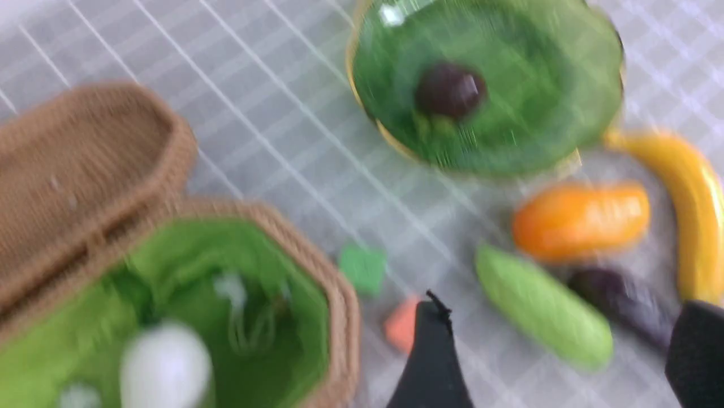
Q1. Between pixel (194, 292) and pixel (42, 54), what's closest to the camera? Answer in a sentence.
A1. Pixel (194, 292) is the nearer one.

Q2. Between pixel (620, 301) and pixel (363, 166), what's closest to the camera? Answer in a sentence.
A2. Pixel (620, 301) is the nearer one.

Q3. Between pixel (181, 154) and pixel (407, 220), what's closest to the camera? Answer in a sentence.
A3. Pixel (181, 154) is the nearer one.

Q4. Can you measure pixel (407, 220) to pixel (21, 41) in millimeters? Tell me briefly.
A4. Estimated: 370 millimetres.

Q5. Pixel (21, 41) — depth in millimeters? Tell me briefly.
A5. Roughly 445 millimetres from the viewpoint.

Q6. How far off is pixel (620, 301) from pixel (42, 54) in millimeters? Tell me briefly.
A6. Around 516 millimetres.

